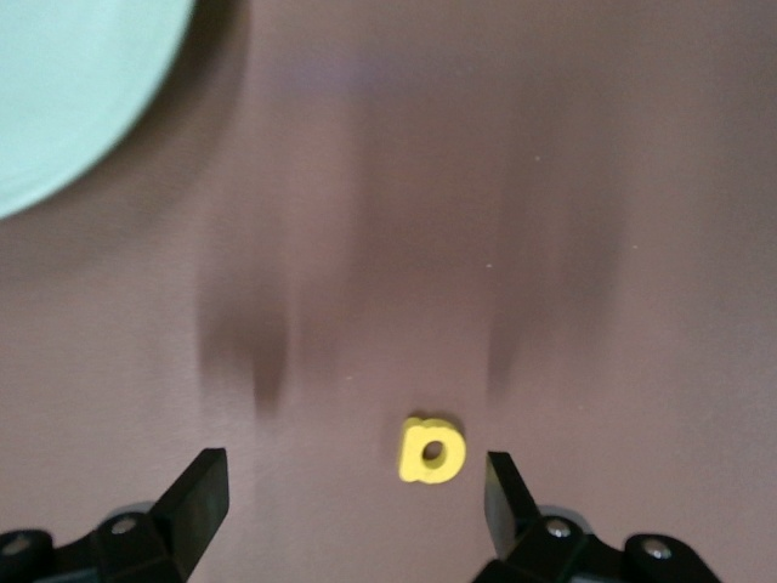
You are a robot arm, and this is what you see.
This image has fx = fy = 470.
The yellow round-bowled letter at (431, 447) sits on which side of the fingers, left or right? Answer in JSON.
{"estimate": "right"}
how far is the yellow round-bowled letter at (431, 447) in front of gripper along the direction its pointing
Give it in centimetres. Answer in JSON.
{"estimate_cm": 2.4}
